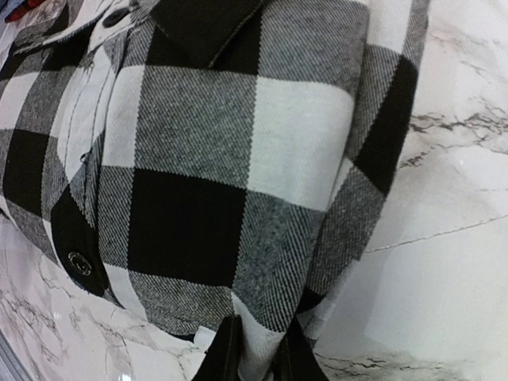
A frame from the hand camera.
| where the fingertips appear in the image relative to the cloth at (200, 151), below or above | below |
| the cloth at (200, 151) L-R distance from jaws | left: 1.5 centimetres |
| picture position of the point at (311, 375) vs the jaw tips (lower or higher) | lower |
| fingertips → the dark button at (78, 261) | 7.1 centimetres |
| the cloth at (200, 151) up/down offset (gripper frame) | up: 6.2 centimetres |
